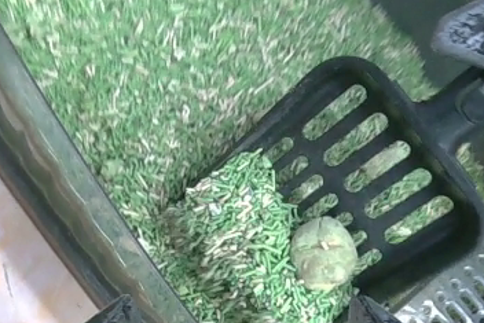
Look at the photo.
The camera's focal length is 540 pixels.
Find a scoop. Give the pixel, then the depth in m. [381, 166], 0.230 m
